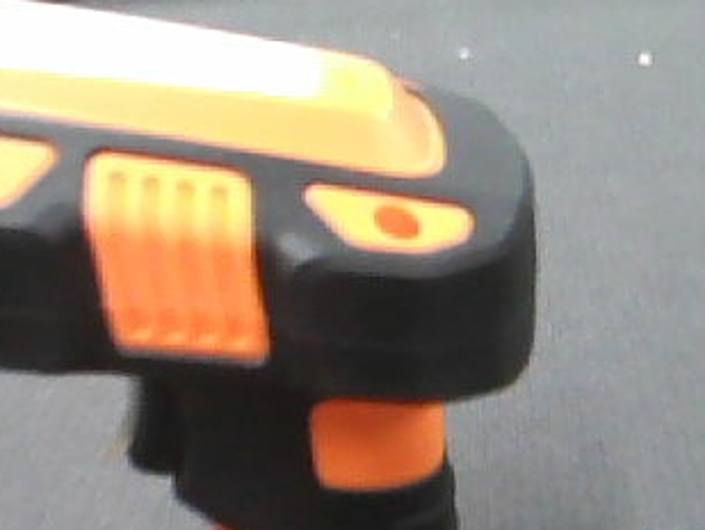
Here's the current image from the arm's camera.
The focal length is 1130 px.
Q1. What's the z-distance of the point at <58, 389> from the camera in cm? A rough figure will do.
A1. roughly 40 cm

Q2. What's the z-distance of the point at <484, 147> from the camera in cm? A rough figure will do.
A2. roughly 17 cm

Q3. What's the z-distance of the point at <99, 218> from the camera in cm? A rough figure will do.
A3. roughly 14 cm

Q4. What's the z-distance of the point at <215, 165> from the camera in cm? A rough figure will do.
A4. roughly 15 cm

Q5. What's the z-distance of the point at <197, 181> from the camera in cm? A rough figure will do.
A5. roughly 15 cm

